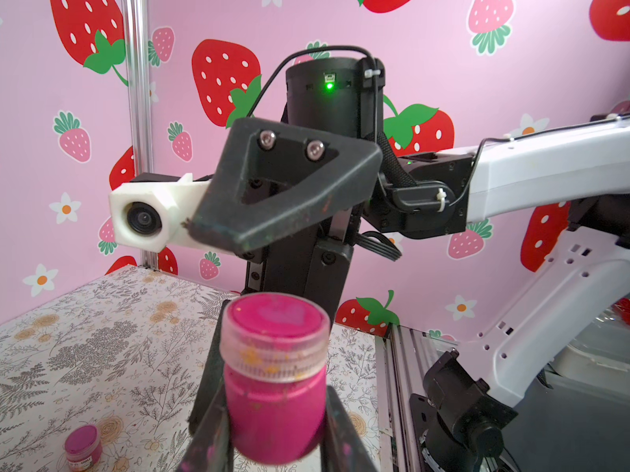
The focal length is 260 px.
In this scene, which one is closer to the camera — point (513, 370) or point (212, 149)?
point (513, 370)

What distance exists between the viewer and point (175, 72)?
0.592m

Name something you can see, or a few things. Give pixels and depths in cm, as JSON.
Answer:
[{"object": "pink pot", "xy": [83, 447], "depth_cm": 26.3}, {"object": "lid", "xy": [273, 333], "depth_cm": 6.8}]

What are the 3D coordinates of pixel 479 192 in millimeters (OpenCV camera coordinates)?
(121, -30, 214)

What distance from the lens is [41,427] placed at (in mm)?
299

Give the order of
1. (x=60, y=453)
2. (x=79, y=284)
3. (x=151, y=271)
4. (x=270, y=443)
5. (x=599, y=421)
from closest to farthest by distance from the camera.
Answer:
(x=270, y=443) → (x=60, y=453) → (x=599, y=421) → (x=79, y=284) → (x=151, y=271)

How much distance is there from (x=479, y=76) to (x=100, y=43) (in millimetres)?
739

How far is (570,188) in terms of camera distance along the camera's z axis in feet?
0.789

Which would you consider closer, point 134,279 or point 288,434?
point 288,434

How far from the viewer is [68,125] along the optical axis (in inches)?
19.16

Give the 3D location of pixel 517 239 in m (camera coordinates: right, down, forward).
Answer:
(0.391, 0.007, 0.563)

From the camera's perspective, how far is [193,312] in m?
0.560

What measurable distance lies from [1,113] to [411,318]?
868 millimetres

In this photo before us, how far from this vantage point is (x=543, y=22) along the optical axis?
1.533 ft

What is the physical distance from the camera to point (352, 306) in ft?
2.180

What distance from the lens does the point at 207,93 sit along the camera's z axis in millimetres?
591

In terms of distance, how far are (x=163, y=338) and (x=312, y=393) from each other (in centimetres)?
52.1

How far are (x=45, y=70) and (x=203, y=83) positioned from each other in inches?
10.99
